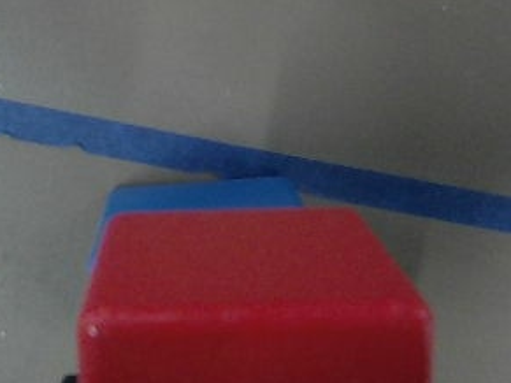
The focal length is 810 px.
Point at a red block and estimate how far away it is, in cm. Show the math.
Position in the image: (255, 341)
Edges: (79, 376), (429, 376)
Apparent size = 429 - 79 = 350 px
True size: about 5.0 cm
Distance = focal length * true size / apparent size = 810 * 5.0 / 350 = 11.6 cm
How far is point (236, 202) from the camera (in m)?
0.20
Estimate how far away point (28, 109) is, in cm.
21.3
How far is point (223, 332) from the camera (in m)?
0.11
